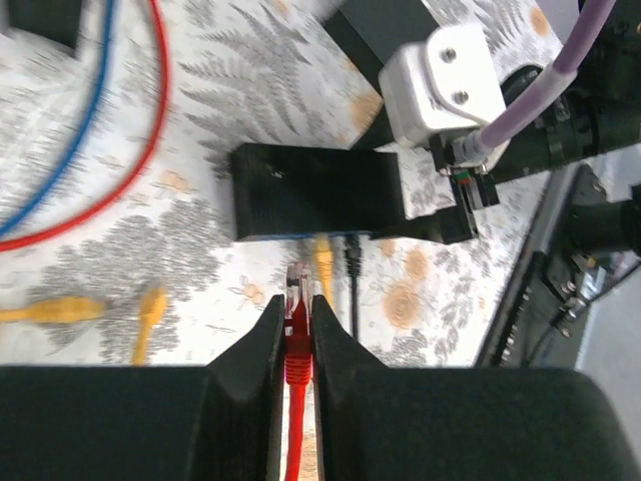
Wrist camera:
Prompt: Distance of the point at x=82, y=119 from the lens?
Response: In camera coordinates, the point at x=82, y=119 has a depth of 0.264m.

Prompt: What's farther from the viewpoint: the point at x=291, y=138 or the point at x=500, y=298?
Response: Out of the point at x=291, y=138 and the point at x=500, y=298, the one further from the camera is the point at x=500, y=298.

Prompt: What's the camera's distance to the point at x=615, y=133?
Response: The point at x=615, y=133 is at a depth of 0.240m.

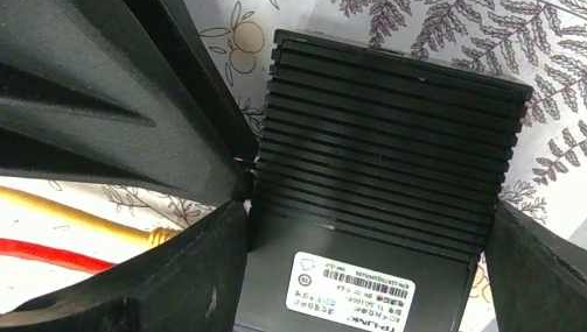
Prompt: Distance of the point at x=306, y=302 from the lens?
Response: In camera coordinates, the point at x=306, y=302 has a depth of 0.150m.

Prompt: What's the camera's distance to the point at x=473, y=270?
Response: The point at x=473, y=270 is at a depth of 0.134m.

